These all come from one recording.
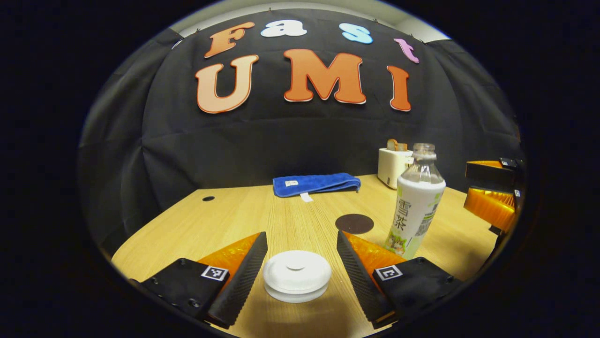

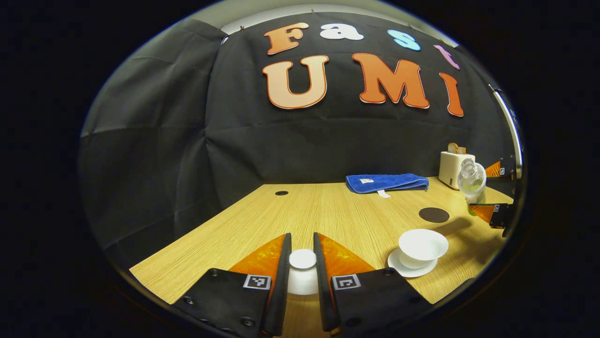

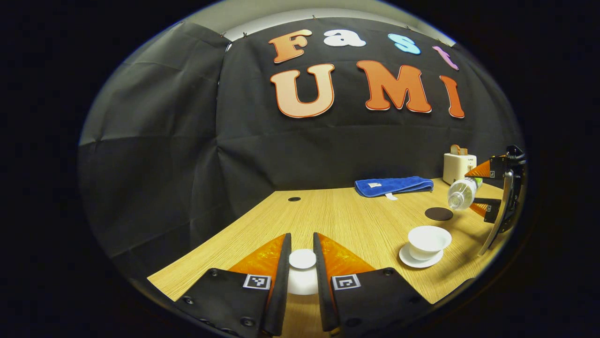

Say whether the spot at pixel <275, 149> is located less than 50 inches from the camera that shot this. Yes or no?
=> yes
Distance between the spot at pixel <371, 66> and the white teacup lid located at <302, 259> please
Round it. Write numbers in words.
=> thirty-two inches
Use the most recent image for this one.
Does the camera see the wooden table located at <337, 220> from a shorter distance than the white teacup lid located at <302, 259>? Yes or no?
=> no
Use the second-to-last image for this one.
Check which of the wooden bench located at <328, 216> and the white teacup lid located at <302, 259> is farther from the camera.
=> the wooden bench
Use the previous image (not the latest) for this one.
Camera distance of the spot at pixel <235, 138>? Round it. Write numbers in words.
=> twenty-six inches
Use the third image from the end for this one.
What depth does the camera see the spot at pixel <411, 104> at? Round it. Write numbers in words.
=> twenty-one inches
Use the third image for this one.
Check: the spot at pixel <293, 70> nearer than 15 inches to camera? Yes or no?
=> no
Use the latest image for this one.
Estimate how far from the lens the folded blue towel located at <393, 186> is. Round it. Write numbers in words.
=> twenty-two inches
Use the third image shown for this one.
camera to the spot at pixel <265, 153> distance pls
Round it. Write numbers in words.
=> twenty-eight inches
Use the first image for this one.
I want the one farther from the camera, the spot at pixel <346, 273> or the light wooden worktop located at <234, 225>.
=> the light wooden worktop located at <234, 225>
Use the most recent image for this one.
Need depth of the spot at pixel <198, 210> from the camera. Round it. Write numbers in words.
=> twenty inches
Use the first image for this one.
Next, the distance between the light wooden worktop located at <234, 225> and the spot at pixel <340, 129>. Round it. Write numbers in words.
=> twenty-two inches
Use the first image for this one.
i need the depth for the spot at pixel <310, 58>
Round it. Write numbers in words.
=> eighteen inches
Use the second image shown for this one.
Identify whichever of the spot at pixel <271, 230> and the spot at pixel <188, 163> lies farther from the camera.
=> the spot at pixel <188, 163>
